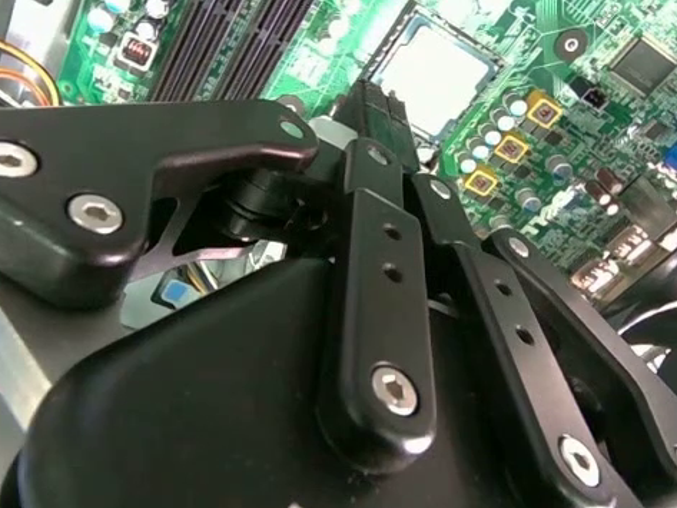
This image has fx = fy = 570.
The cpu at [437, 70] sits 20.2 cm from the camera.
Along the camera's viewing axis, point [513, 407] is 8.0 cm out.
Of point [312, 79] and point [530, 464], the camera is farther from point [312, 79].
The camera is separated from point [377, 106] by 15.9 cm.
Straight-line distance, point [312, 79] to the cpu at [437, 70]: 4.6 cm.
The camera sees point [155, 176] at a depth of 8.7 cm.
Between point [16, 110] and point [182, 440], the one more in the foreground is point [182, 440].
